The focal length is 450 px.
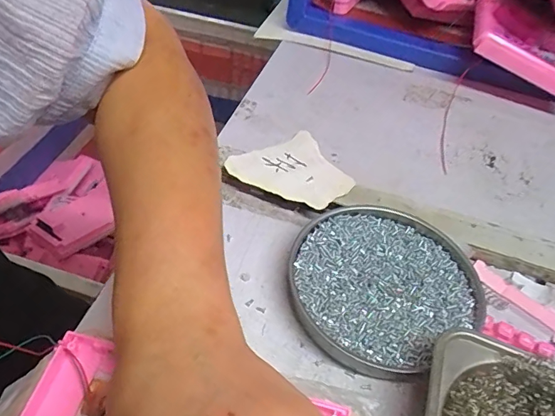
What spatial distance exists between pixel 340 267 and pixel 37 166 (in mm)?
1153

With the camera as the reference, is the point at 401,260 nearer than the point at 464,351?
No

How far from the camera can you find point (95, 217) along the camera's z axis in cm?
88.9

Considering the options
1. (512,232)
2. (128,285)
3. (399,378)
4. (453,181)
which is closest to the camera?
(128,285)

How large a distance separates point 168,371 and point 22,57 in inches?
7.17

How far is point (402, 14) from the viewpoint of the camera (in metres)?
0.63

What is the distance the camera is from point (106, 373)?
252 mm

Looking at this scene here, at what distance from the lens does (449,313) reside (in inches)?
12.89

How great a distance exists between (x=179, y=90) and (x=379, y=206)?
0.628 ft

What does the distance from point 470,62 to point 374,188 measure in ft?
0.84

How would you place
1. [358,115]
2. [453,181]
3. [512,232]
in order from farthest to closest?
[358,115], [453,181], [512,232]

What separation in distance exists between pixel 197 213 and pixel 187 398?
3.87 inches

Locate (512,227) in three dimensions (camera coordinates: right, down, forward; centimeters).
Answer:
(19.9, 1.7, 40.0)

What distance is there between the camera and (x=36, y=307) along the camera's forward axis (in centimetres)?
38.2

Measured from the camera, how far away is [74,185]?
45.06 inches

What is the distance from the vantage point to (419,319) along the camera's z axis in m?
0.33

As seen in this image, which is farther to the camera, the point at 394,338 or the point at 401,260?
the point at 401,260

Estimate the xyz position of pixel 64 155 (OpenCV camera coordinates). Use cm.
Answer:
(-58.6, -14.6, 122.1)

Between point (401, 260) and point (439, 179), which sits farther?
point (439, 179)

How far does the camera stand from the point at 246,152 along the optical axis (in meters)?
0.42

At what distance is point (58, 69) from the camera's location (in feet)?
0.79

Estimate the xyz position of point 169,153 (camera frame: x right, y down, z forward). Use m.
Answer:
(-0.061, -0.031, 0.252)

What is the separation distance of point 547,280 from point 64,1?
39.2 centimetres
